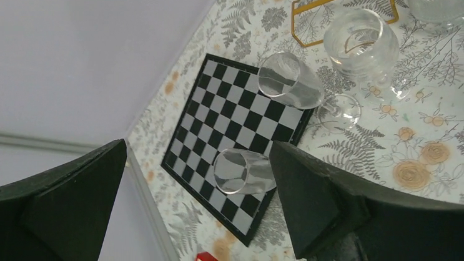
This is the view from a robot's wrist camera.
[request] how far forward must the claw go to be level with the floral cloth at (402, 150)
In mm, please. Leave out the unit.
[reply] 122
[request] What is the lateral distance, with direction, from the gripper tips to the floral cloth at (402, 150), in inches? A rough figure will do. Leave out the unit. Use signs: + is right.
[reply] +11
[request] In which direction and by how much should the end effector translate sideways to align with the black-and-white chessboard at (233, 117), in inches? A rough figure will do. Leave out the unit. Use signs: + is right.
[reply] +3
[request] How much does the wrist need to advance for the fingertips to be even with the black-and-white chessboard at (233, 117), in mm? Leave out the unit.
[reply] 283
